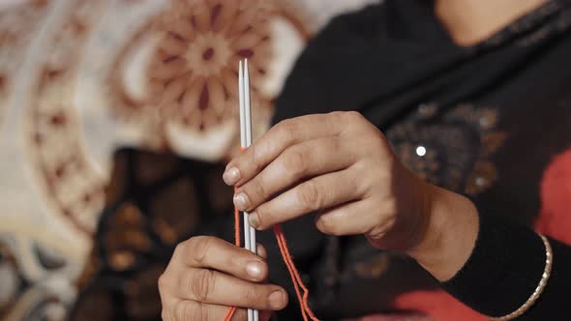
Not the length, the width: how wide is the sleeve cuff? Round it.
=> roughly 7cm
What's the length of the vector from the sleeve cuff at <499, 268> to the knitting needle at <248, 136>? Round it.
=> roughly 20cm
